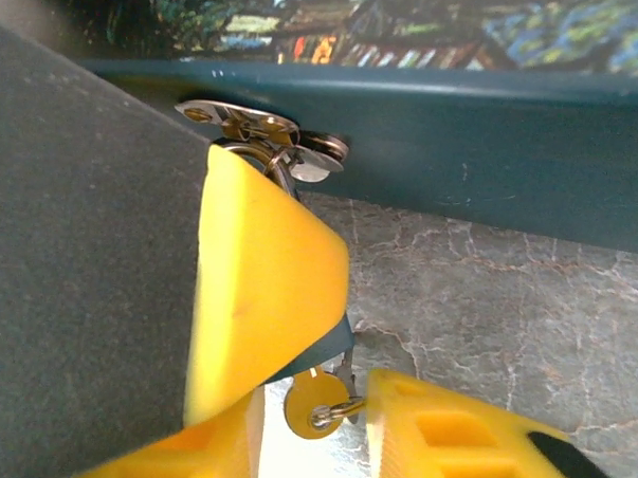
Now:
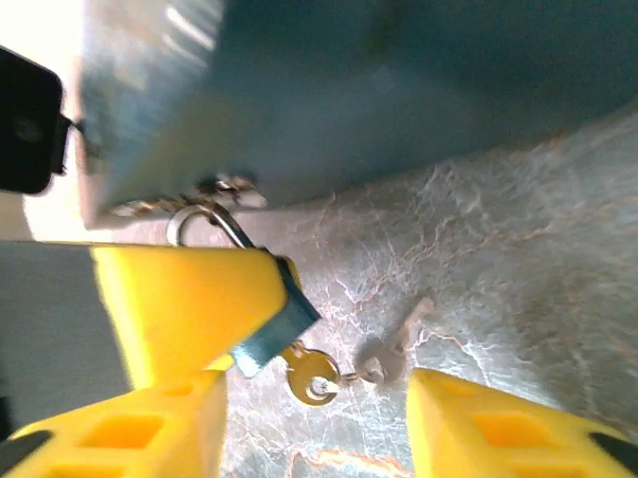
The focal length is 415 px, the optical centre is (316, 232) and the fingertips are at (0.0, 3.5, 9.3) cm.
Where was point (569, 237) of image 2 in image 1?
[537, 279]
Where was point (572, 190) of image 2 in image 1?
[551, 246]
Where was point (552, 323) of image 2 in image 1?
[499, 340]
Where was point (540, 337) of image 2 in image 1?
[484, 349]
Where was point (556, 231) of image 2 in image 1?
[527, 271]
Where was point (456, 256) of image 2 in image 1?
[428, 264]
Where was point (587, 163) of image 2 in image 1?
[569, 232]
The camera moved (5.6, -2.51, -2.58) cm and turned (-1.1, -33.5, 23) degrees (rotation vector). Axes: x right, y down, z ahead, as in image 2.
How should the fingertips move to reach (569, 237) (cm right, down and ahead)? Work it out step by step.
In image 1: (537, 279)
Lens distortion: small
Corrected for the turn = (537, 279) rotated by (1.1, 33.5, -23) degrees = (1073, 63)
Shift in x = 1073 - 569 = 504 px
Pixels from centre = 1073 - 316 = 757 px
Depth = (focal length × move right - pixels from centre × move ahead) / shift = (415 × 5.6 - 757 × (-2.58)) / 504 = (2324 - (-1953.06)) / 504 = 4277.06 / 504 = 8.5 cm
Right of the camera = (x - centre x) × depth / focal length = (569 - 316) × 8.5 / 415 = 5.2 cm
Down from the camera = (y - centre y) × depth / focal length = (237 - 232) × 8.5 / 415 = 0.1 cm
From the fingertips = (right, down, depth) - fingertips = (5.2, 0.1, 8.5) - (0.0, 3.5, 9.3) = (5.2, -3.4, -0.8) cm
Between the fingers? no
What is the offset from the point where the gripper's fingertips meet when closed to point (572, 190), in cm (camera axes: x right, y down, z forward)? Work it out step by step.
In image 1: (551, 246)
Lens distortion: small
Corrected for the turn = (551, 246) rotated by (1.1, 33.5, -23) degrees = (1085, -8)
Shift in x = 1085 - 572 = 513 px
Pixels from centre = 1085 - 316 = 769 px
Depth = (focal length × move right - pixels from centre × move ahead) / shift = (415 × 5.6 - 769 × (-2.58)) / 513 = (2324 - (-1984.02)) / 513 = 4308.02 / 513 = 8.4 cm
Right of the camera = (x - centre x) × depth / focal length = (572 - 316) × 8.4 / 415 = 5.2 cm
Down from the camera = (y - centre y) × depth / focal length = (190 - 232) × 8.4 / 415 = -0.9 cm
From the fingertips = (right, down, depth) - fingertips = (5.2, -0.9, 8.4) - (0.0, 3.5, 9.3) = (5.2, -4.4, -0.9) cm
Between the fingers? no
